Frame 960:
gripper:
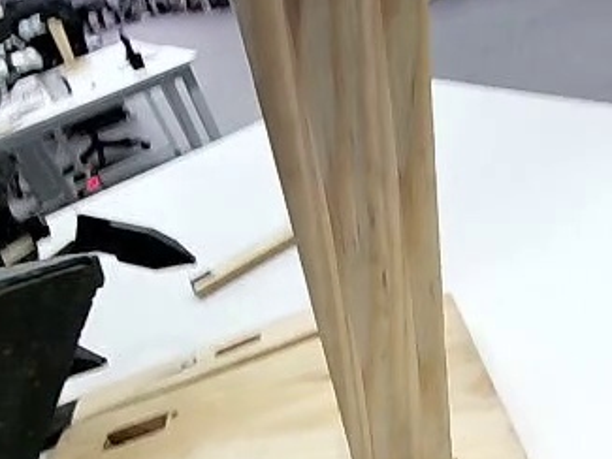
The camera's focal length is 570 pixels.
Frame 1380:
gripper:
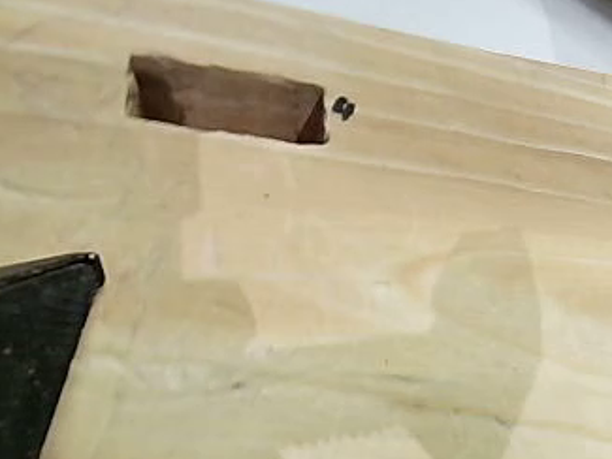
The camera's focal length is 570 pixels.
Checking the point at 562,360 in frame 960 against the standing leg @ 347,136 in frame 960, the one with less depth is the standing leg @ 347,136 in frame 960.
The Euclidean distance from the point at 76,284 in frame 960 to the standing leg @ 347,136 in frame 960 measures 6.7 centimeters.
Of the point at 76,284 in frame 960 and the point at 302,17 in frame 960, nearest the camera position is the point at 76,284 in frame 960.
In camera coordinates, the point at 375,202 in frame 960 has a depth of 14.0 centimeters.
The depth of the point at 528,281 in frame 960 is 34.1 centimeters.
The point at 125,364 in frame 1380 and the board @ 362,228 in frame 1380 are 4.9 centimeters apart.
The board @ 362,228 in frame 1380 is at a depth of 11.4 centimeters.
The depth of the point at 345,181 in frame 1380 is 11.6 centimeters.
